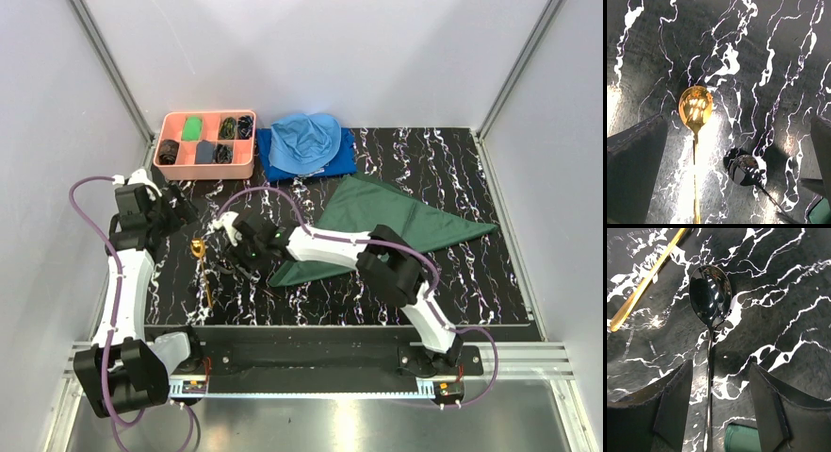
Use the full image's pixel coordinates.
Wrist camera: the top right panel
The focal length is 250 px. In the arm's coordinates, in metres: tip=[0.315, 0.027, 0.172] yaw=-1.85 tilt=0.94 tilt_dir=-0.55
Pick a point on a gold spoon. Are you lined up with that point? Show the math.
Gold spoon: at (695, 108)
Spot straight below the gripper: (701, 109)
Offset right in the picture: about -0.006 m
Offset up in the picture: about 0.002 m
Picture right, in the arm's axes = (cos(yaw), sin(yaw)) = (cos(-1.85), sin(-1.85)) = (-0.276, -0.961)
Picture up, in the arm's axes = (-sin(yaw), cos(yaw)) = (0.961, -0.276)
Move = offset right * picture right + offset up * picture up = -0.006 * (-0.276, -0.961) + 0.002 * (0.961, -0.276) = (0.004, 0.005) m
New position = tip + move = (0.315, 0.027) + (0.004, 0.005) = (0.319, 0.032) m
Distance to move = sqrt(0.004^2 + 0.005^2) = 0.006 m
Lined up (within 0.02 m)? 0.006 < 0.02, so yes
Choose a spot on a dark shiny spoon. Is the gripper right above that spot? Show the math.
Dark shiny spoon: at (744, 168)
Spot straight below the gripper: (701, 109)
Offset right in the picture: about 0.063 m
Offset up in the picture: about -0.078 m
Picture right, in the arm's axes = (cos(yaw), sin(yaw)) = (cos(-1.85), sin(-1.85)) = (-0.276, -0.961)
Picture up, in the arm's axes = (-sin(yaw), cos(yaw)) = (0.961, -0.276)
Move = offset right * picture right + offset up * picture up = 0.063 * (-0.276, -0.961) + (-0.078) * (0.961, -0.276) = (-0.092, -0.039) m
New position = tip + move = (0.315, 0.027) + (-0.092, -0.039) = (0.223, -0.012) m
Distance to move = sqrt((-0.092)^2 + (-0.039)^2) = 0.100 m
Lined up (within 0.02 m)? 0.100 >= 0.02, so no
